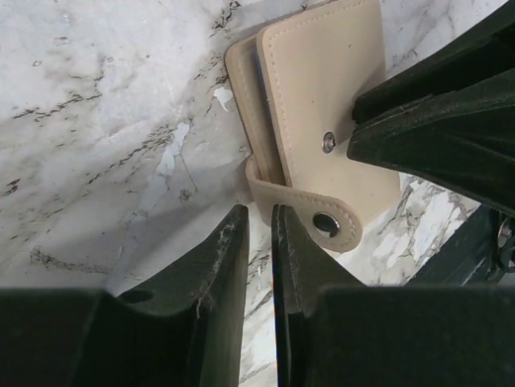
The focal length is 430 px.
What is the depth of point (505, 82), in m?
0.132
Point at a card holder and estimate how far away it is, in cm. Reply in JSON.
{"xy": [302, 67], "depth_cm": 15.7}
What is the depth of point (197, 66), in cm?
14.5
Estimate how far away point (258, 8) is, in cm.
15.7
